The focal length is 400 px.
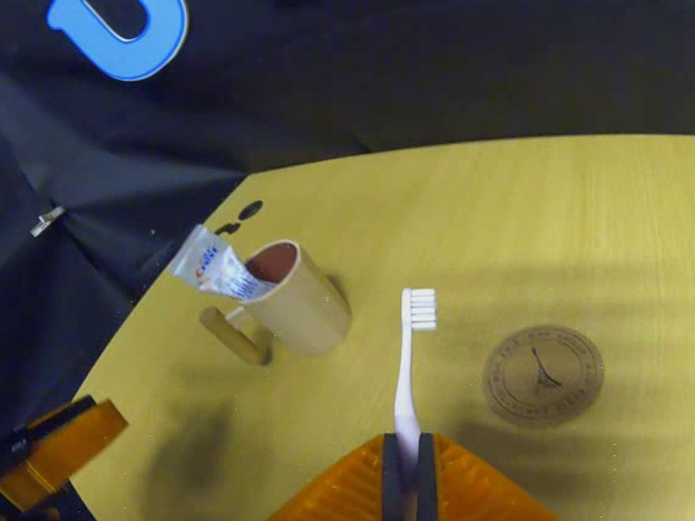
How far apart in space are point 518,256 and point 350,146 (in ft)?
1.15

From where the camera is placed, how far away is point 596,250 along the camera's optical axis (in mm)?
300

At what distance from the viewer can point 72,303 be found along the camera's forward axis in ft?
2.94

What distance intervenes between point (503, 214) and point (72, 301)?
1077 mm

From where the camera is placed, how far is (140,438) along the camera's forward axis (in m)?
0.40

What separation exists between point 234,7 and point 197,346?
1.606 feet

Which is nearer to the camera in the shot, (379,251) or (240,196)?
(379,251)

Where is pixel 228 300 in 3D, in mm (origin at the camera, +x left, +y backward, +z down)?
(162, -513, 59)

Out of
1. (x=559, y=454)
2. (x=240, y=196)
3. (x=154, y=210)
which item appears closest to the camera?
(x=559, y=454)

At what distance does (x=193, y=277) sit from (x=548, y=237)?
0.32 meters

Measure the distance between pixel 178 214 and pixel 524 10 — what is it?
2.749 ft

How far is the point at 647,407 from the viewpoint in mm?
189

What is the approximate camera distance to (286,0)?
356 millimetres

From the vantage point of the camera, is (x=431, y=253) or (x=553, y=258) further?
(x=431, y=253)

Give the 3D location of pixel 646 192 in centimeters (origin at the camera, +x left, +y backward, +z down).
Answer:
(-29.9, -30.9, -8.2)

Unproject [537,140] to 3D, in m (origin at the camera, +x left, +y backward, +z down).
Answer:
(-0.245, -0.452, -0.182)

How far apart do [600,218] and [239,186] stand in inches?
27.41

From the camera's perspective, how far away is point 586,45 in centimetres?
28.5

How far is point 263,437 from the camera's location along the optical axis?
330 mm

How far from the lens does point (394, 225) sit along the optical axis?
0.46 m

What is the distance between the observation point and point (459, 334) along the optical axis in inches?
12.41

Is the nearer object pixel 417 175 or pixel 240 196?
pixel 417 175

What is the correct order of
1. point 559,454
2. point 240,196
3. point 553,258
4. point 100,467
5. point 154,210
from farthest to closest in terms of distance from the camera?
point 154,210 → point 240,196 → point 100,467 → point 553,258 → point 559,454
